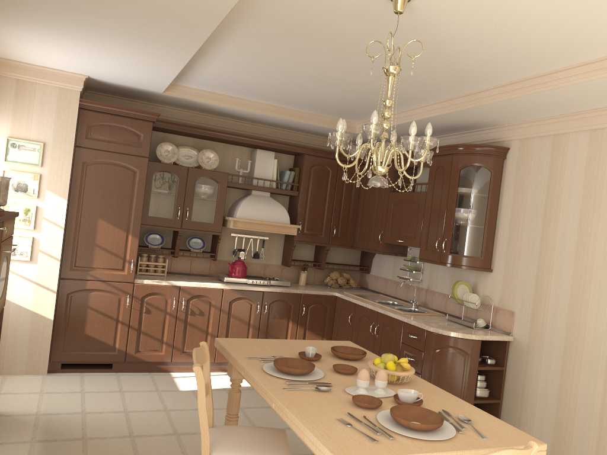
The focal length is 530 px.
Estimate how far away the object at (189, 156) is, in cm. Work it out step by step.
Endpoints: (175, 160), (198, 160)
Actual size ≈ 22.2 cm
Apparent size = 198 - 175 = 23 px
Depth = focal length · actual size / apparent size = 530 · 22.2 / 23 = 511.6 cm
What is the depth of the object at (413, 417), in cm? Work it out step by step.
Endpoints: (390, 412), (443, 423)
Actual size ≈ 20.7 cm
Apparent size = √((443 - 390)² + (423 - 412)²) = 54 px
Depth = focal length · actual size / apparent size = 530 · 20.7 / 54 = 203.2 cm
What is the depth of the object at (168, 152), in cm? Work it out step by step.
Endpoints: (156, 152), (178, 152)
Actual size ≈ 21.5 cm
Apparent size = 178 - 156 = 22 px
Depth = focal length · actual size / apparent size = 530 · 21.5 / 22 = 518.0 cm
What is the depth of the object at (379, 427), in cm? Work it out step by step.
Endpoints: (362, 416), (393, 439)
Actual size ≈ 14.0 cm
Apparent size = √((393 - 362)² + (439 - 416)²) = 39 px
Depth = focal length · actual size / apparent size = 530 · 14.0 / 39 = 190.3 cm
